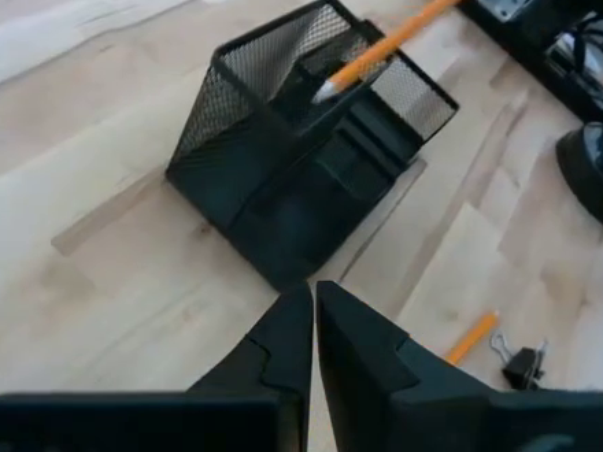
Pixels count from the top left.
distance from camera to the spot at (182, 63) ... 0.313 m.
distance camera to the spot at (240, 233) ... 0.251 m.
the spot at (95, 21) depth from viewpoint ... 0.295 m.
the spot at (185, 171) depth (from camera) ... 0.255 m.
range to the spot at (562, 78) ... 0.549 m.
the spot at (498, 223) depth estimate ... 0.391 m.
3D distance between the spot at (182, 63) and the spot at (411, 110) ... 0.193 m.
